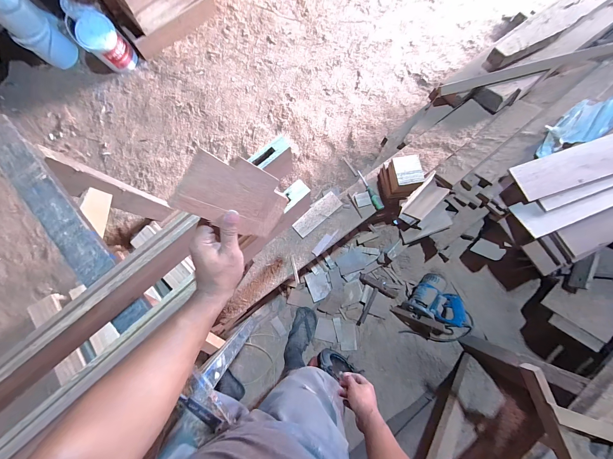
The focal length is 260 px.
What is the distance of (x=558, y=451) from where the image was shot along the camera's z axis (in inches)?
22.23

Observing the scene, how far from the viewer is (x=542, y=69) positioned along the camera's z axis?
1019 millimetres

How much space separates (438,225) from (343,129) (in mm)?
719

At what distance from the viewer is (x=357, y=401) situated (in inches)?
23.13

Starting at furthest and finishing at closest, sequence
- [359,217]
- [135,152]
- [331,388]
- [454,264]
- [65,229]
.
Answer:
[135,152] > [454,264] > [359,217] > [331,388] > [65,229]

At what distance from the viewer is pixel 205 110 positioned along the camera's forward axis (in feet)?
4.634

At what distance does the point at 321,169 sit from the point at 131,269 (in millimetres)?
1075

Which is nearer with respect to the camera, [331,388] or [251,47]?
[331,388]

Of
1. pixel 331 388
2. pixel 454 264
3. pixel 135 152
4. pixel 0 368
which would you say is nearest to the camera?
pixel 0 368

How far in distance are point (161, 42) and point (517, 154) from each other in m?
1.764

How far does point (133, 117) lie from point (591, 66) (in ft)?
6.834

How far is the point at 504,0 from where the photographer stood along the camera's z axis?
1.469 m

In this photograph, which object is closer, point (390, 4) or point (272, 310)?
point (272, 310)

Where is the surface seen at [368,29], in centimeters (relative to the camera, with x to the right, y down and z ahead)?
(36.1, -116.5, 150.5)

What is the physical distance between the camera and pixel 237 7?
4.736ft

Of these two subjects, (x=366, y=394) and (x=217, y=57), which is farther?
(x=217, y=57)

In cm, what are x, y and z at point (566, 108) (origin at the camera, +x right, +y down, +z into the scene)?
(100.3, -46.7, 99.7)

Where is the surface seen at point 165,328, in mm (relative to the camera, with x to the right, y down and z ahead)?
(-194, 137, 355)

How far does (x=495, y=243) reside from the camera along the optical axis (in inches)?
42.24

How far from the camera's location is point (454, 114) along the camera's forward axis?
1152 mm

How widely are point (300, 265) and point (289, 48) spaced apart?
125.3cm

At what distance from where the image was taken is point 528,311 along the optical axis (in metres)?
1.078

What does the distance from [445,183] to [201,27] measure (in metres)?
1.524
